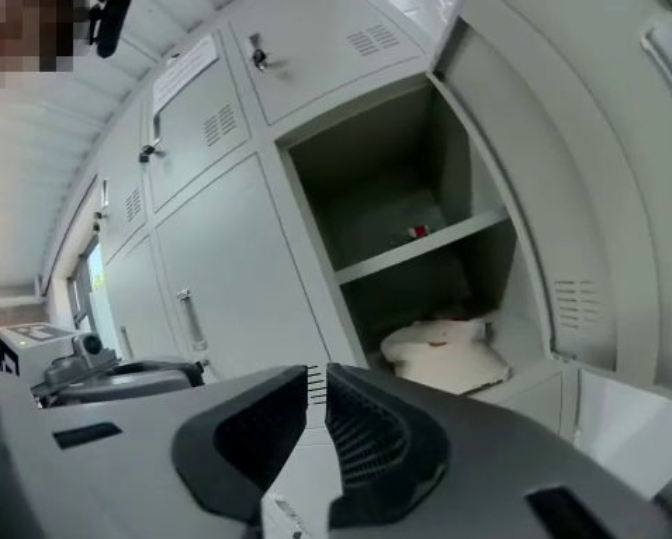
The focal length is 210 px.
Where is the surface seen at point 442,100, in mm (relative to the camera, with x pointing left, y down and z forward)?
(-189, -283, 286)

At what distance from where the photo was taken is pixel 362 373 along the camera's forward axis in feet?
0.327

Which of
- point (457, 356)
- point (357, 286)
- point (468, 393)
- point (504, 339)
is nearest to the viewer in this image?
point (468, 393)

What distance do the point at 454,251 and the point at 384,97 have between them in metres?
0.467

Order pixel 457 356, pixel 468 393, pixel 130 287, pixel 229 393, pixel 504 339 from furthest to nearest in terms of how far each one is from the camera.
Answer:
pixel 130 287 > pixel 504 339 > pixel 457 356 > pixel 468 393 > pixel 229 393

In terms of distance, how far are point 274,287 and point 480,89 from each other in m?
0.354

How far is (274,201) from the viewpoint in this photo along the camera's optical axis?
0.270m

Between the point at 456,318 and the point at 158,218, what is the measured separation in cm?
68.1

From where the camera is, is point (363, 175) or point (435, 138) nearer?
point (435, 138)

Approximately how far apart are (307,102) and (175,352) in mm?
493

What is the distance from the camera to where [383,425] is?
6.7 centimetres

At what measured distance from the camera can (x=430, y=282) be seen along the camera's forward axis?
0.599m

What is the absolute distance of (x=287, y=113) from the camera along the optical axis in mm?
259

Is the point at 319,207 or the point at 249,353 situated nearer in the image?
the point at 249,353

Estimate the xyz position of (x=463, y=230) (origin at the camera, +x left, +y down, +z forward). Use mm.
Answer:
(-175, -52, 269)

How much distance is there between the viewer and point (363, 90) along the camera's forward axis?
0.771 ft

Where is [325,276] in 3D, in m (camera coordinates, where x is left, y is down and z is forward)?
(0.013, 0.009, 0.263)

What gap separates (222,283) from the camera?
294 mm

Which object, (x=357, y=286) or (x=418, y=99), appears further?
(x=357, y=286)

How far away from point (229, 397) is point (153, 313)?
43.2 cm

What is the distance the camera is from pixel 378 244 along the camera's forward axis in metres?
0.622

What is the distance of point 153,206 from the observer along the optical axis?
32.7cm

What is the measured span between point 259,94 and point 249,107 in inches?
1.06
